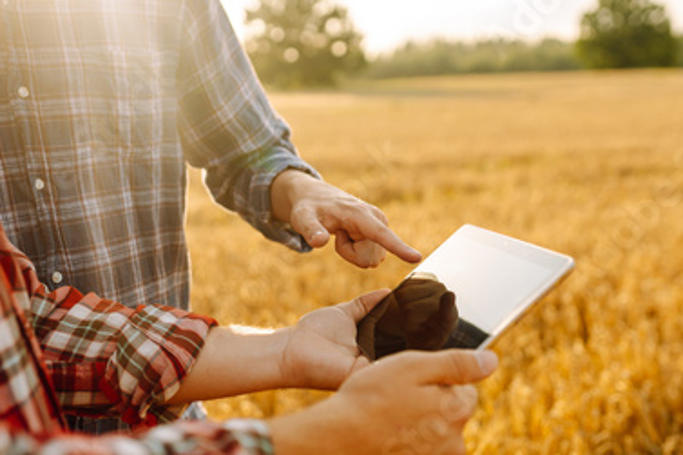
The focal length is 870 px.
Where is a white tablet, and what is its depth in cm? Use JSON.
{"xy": [462, 294], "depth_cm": 81.3}
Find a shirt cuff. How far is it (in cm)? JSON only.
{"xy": [265, 202], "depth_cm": 102.3}
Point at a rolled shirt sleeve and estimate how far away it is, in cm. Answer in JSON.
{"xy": [229, 115], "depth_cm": 102.3}
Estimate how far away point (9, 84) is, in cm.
87.1
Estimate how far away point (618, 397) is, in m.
1.400
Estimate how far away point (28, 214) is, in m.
0.899
